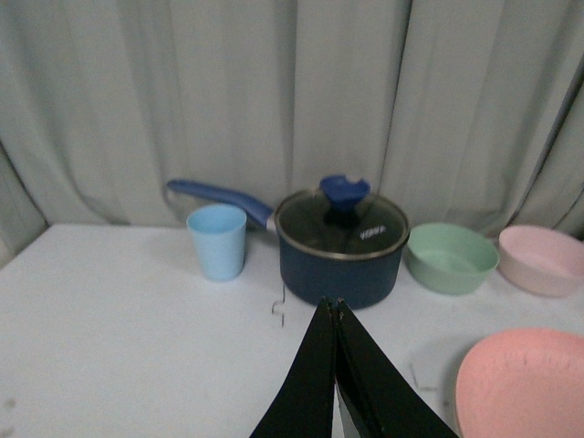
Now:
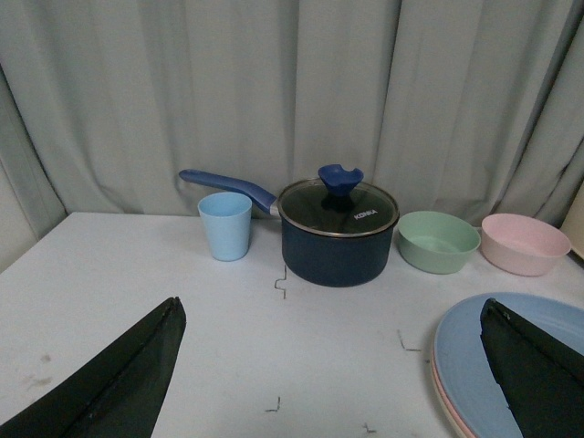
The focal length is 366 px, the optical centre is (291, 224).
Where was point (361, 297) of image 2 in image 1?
[368, 324]
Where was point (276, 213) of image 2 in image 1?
[273, 229]
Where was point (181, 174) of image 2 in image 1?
[169, 185]
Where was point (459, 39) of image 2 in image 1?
[479, 34]
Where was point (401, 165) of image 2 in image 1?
[410, 174]
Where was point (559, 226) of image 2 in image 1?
[582, 239]
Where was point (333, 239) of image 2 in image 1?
[337, 261]
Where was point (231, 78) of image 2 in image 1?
[222, 78]
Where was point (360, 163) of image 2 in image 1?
[366, 172]
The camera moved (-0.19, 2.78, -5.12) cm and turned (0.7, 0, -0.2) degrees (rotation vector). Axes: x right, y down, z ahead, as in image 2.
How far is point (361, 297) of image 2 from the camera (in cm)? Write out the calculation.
Same point in image 1: (368, 324)
Lens distortion: small
Without the rotation = (368, 324) rotated by (-0.7, 0, 0.2) degrees = (368, 329)
Disparity in y = 329 - 297 = 32 px
Pixels from centre = 329 - 224 = 105 px
Depth = (focal length * move down - pixels from centre * move ahead) / disparity = (366 * 2.78 - 105 * (-5.12)) / 32 = (1017.48 - (-537.6)) / 32 = 1555.08 / 32 = 48.6 cm
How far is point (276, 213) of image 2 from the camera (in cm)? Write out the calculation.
Same point in image 1: (273, 229)
Lens distortion: small
Without the rotation = (273, 229) rotated by (-0.7, 0, 0.2) degrees = (273, 233)
Disparity in y = 233 - 213 = 20 px
Pixels from centre = 233 - 224 = 9 px
Depth = (focal length * move down - pixels from centre * move ahead) / disparity = (366 * 2.78 - 9 * (-5.12)) / 20 = (1017.48 - (-46.08)) / 20 = 1063.56 / 20 = 53.2 cm
